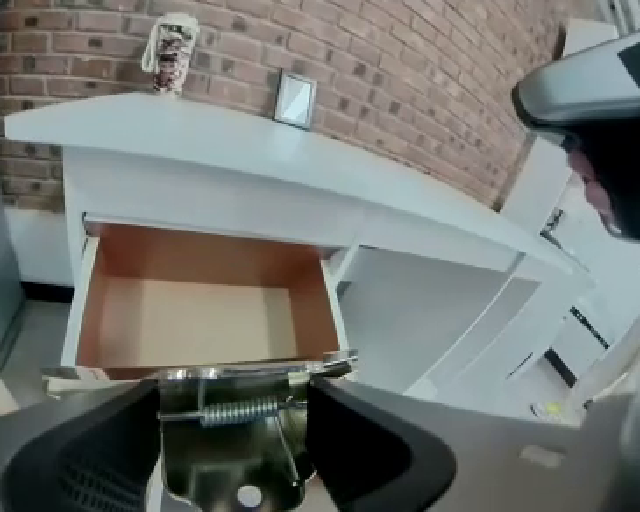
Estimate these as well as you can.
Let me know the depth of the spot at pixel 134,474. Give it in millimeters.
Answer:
52
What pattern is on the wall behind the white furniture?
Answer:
Brick
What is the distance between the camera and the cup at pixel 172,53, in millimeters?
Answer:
419
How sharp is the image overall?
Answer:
The image is a little soft and blurry, though the main objects are still easy to make out.
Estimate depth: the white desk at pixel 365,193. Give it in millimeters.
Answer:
221
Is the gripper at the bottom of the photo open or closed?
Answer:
It looks open
